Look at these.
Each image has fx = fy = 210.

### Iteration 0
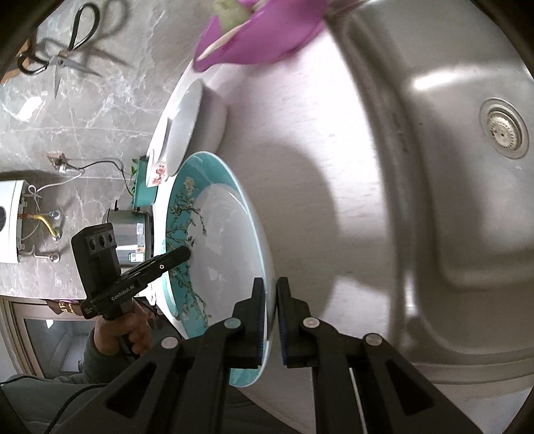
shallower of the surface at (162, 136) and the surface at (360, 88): The surface at (360, 88)
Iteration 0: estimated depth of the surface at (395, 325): 4 inches
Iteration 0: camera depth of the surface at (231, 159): 9 inches

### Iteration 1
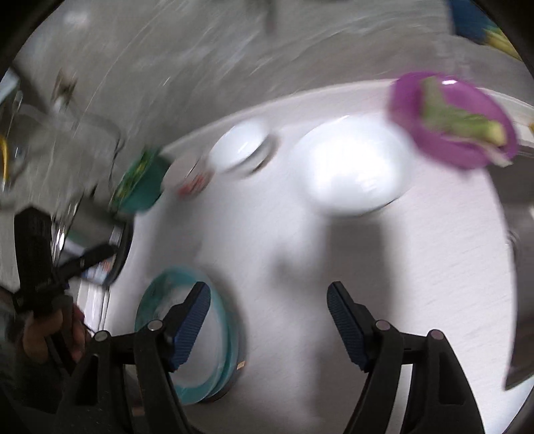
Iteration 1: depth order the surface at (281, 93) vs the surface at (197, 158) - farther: The surface at (197, 158)
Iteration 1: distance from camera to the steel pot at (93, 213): 15 inches
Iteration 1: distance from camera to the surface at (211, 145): 18 inches
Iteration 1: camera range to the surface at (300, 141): 13 inches
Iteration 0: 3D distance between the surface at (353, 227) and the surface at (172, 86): 18 inches
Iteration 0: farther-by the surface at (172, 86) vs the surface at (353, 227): 9 inches
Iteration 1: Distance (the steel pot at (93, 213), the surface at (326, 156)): 21 inches
